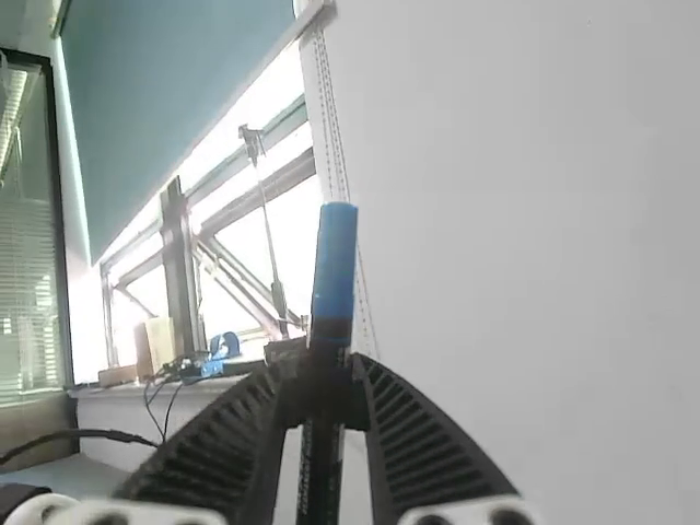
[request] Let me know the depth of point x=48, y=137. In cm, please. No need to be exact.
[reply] Roughly 245 cm from the viewpoint.
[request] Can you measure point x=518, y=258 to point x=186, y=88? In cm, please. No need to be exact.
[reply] Estimated: 100 cm.
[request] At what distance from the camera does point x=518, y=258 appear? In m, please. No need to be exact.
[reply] 0.55 m, roughly.
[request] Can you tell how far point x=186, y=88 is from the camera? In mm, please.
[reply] Depth: 1221 mm.
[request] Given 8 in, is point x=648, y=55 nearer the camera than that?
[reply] No
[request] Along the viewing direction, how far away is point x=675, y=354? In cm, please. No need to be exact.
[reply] Looks like 44 cm.
